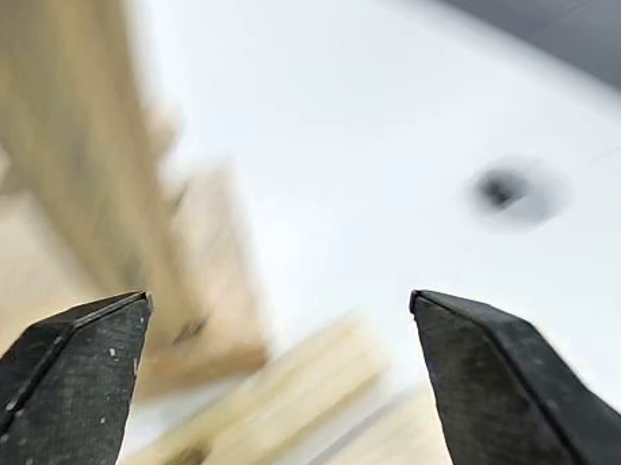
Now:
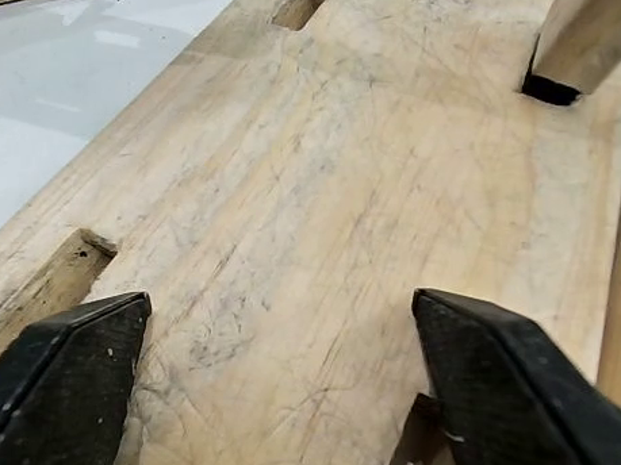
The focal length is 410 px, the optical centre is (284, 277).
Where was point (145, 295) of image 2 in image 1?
on the gripper
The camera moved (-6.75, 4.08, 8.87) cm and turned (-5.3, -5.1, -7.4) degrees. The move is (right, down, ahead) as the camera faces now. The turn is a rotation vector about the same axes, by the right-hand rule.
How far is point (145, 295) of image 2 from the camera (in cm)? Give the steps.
Match in image 1: it moves with the camera, so can't triangulate
Estimated depth ≈ 9.6 cm
